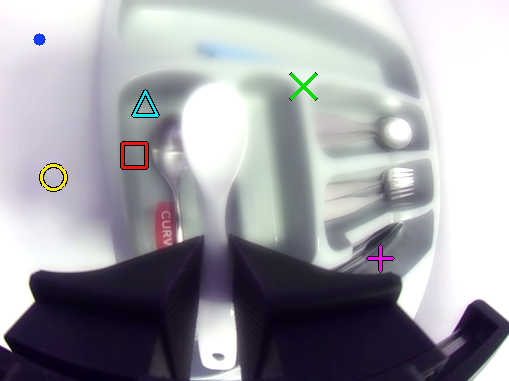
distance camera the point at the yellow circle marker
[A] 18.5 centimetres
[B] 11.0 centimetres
B

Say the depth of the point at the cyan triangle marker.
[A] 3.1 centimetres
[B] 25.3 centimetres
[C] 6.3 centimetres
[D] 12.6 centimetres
D

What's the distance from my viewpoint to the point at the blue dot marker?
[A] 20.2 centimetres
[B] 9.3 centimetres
B

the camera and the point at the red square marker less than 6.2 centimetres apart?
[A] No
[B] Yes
A

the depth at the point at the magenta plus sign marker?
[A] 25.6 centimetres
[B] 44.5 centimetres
A

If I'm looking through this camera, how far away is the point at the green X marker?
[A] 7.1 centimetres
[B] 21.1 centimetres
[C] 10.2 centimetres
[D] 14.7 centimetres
D

